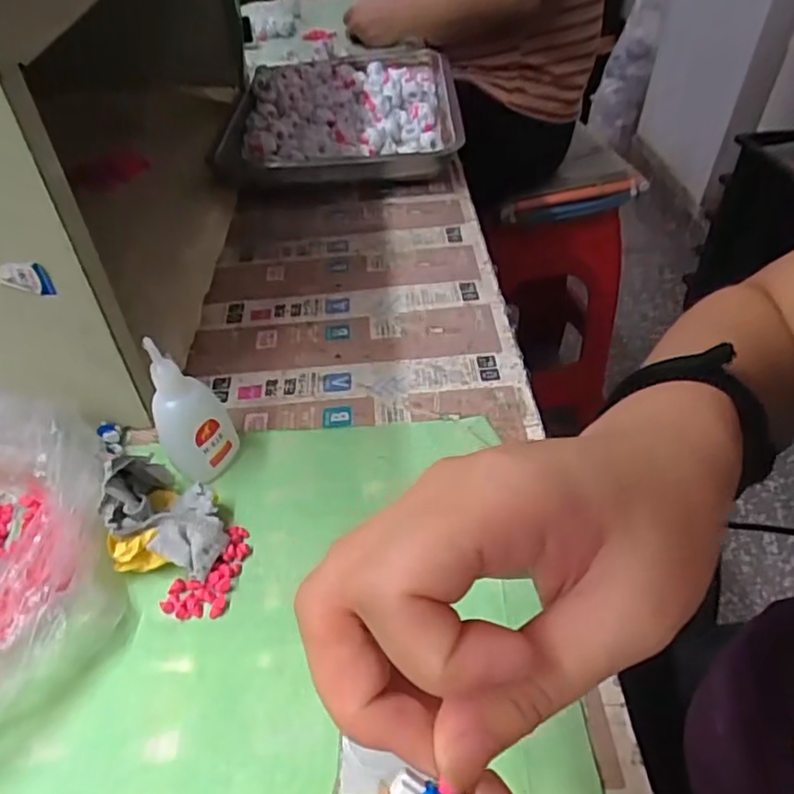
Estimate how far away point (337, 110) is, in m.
0.632
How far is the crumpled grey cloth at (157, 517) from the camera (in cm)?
35.2
